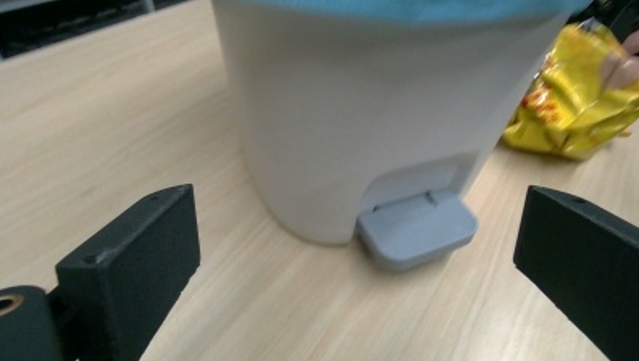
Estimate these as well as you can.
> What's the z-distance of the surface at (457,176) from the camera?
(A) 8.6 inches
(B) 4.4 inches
A
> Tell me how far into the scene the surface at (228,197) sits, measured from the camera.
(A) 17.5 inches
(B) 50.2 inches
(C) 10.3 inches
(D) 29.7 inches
C
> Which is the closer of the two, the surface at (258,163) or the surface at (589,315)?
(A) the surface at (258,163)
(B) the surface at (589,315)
B
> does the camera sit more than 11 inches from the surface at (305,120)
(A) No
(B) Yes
A
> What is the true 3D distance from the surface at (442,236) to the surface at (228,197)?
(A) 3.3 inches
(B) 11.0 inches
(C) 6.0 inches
C
